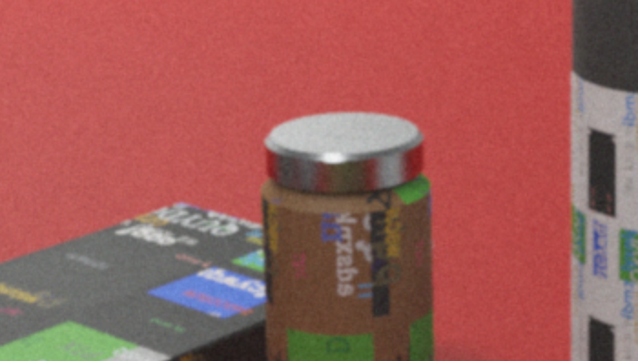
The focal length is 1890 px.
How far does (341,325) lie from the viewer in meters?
0.658

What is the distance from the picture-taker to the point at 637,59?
56.3cm

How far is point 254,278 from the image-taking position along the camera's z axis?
77.8 cm

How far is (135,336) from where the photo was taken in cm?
72.3

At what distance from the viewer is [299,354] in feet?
2.190

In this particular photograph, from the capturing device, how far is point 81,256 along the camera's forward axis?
0.812 metres

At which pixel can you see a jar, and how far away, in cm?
[349, 256], 65.0 cm

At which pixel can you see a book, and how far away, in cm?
[55, 350], 71.3 cm
